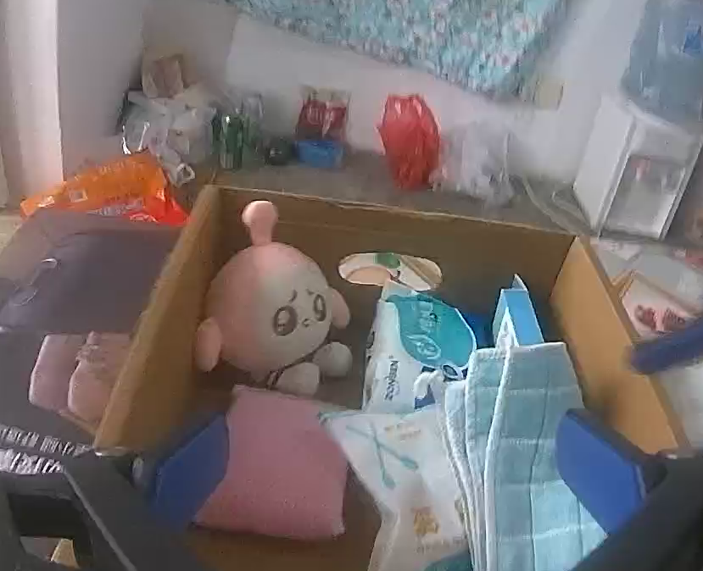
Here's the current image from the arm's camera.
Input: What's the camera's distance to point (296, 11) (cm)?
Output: 172.1 centimeters.
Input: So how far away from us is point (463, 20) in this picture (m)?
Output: 1.711 meters.
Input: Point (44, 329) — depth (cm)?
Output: 54.2 centimeters.
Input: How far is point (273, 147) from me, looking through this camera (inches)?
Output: 72.3 inches.
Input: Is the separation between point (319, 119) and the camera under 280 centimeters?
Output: Yes.
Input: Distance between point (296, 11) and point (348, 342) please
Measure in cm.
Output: 149.8 centimeters.
